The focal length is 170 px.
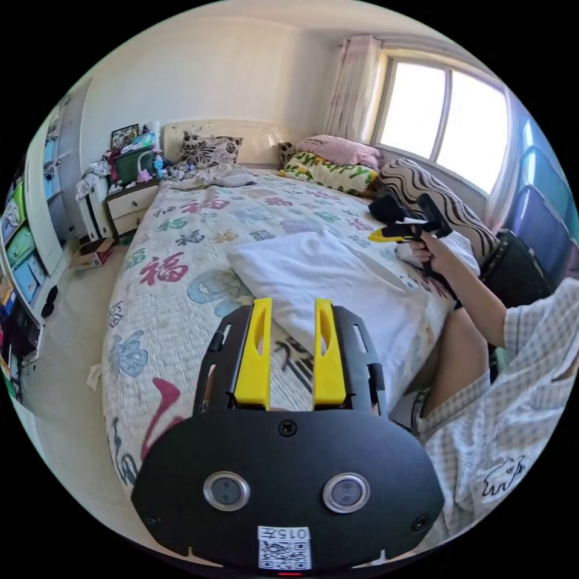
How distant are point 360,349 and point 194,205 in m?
0.794

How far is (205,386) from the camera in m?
0.062

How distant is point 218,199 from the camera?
61.9 cm

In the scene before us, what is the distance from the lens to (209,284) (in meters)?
0.295

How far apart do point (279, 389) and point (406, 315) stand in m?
0.278

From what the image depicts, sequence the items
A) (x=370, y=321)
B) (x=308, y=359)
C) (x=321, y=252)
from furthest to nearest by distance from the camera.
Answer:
(x=321, y=252), (x=370, y=321), (x=308, y=359)

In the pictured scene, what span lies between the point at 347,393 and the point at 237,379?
0.047m

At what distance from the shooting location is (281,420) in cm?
4.7

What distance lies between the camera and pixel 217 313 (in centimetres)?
25.5

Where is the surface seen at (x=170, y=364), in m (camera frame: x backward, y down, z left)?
(-0.173, 0.091, 0.157)

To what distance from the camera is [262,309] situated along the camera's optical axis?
0.350 feet

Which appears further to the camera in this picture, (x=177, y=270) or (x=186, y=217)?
(x=186, y=217)

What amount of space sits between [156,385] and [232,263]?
24.7 centimetres

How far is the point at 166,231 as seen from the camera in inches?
16.62

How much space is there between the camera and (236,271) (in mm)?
314

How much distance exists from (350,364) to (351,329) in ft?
0.077

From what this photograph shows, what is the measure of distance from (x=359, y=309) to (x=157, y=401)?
34.1 cm

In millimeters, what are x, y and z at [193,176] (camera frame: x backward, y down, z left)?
(-1004, -924, 776)

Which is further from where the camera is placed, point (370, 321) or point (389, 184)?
point (389, 184)

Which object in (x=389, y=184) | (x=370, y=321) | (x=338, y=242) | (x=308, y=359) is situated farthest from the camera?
(x=389, y=184)

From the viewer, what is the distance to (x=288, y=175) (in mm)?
1282

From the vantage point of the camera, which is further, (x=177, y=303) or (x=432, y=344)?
(x=432, y=344)

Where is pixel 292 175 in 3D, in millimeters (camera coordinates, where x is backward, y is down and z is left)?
(-1277, -1044, -1)
